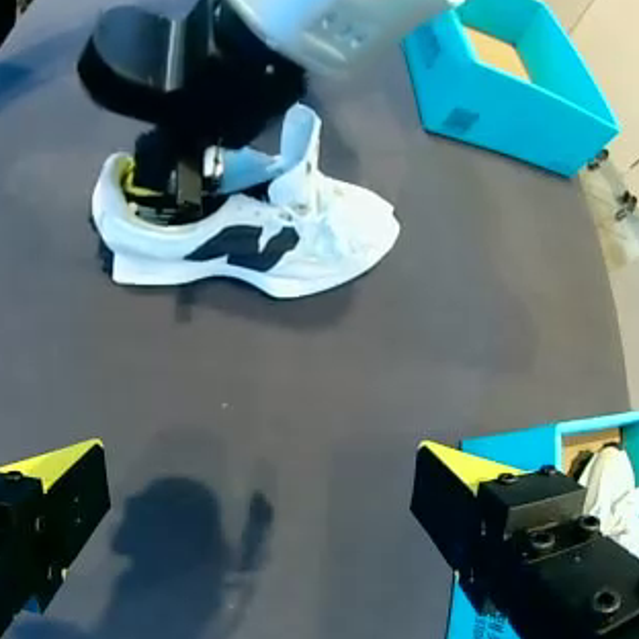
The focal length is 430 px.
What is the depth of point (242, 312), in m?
0.411
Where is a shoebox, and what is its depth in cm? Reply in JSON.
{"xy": [504, 84], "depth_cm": 43.5}
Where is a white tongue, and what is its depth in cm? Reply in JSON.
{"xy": [285, 187], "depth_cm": 34.1}
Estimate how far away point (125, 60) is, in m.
0.189
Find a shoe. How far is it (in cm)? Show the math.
Position in the image: (300, 240)
Endpoints: (107, 253), (357, 186)
Span in pixels = √((357 − 107)² + (253 − 186)²) = 259 px
True span ≈ 24.7 cm
Distance from the camera = focal length × true span ÷ span in pixels = 430 × 24.7 ÷ 259 = 41.0 cm
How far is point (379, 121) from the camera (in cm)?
53.4
